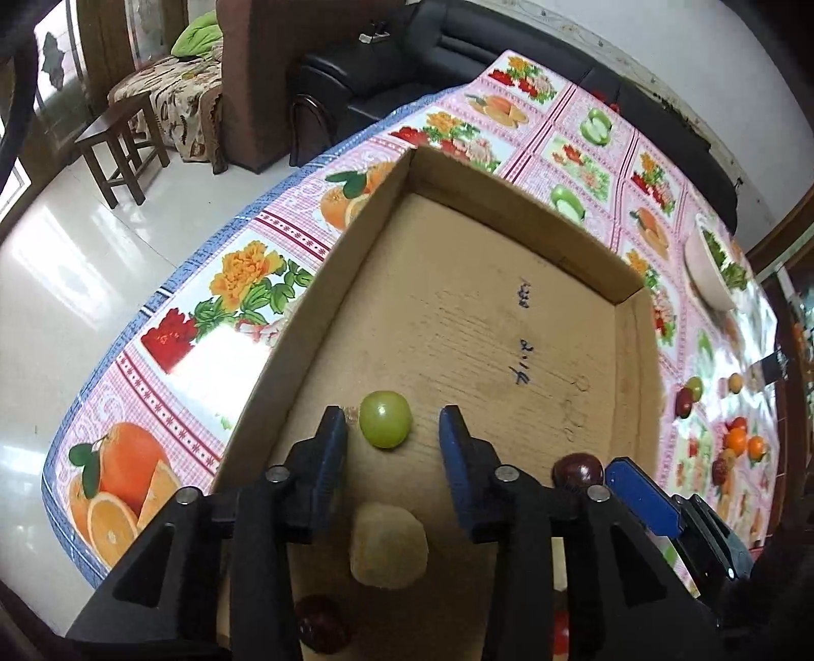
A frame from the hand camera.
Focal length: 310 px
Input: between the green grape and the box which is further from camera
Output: The box.
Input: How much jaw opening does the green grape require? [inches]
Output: ~0.9 in.
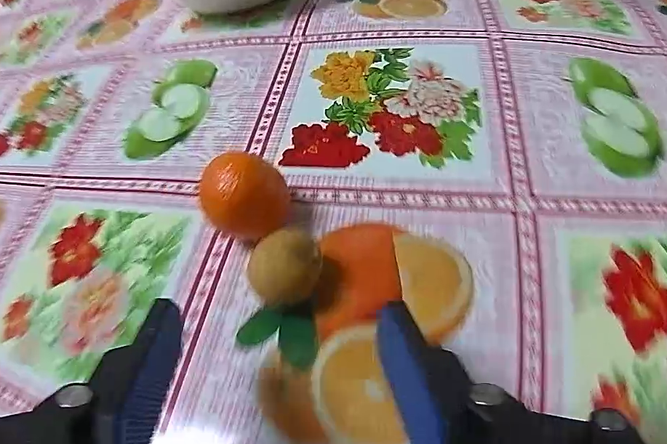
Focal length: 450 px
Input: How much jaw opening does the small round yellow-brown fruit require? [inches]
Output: ~1.1 in.
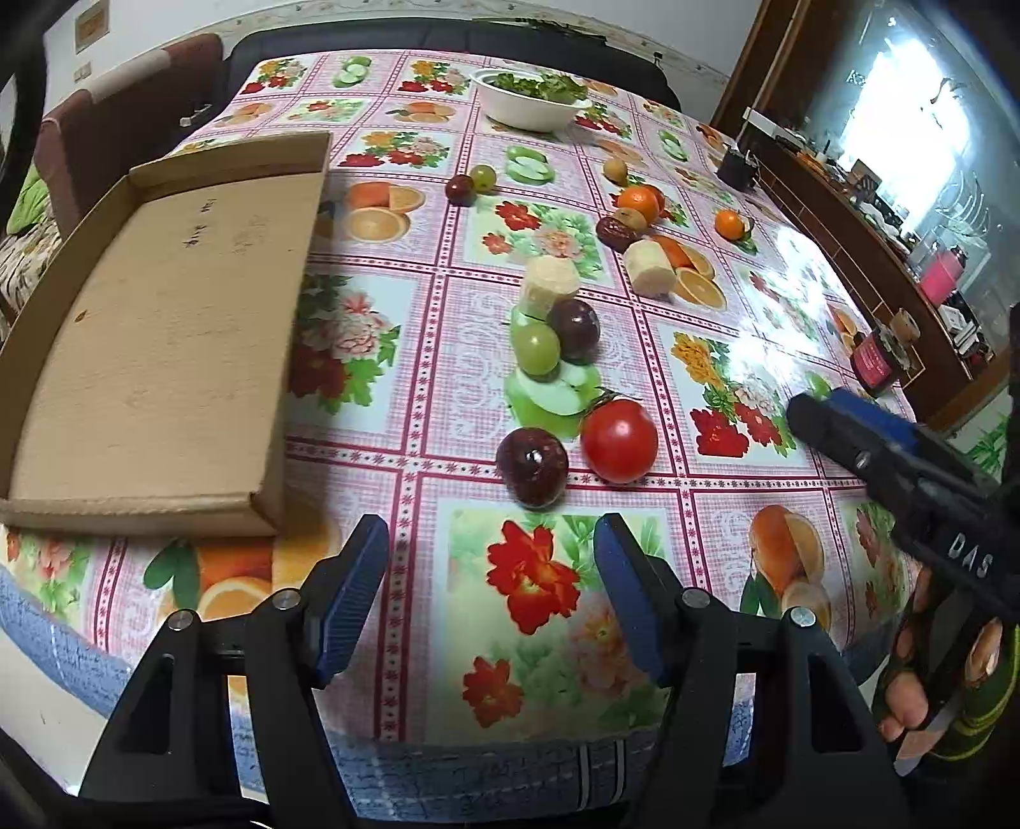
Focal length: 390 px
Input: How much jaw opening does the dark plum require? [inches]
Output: ~1.0 in.
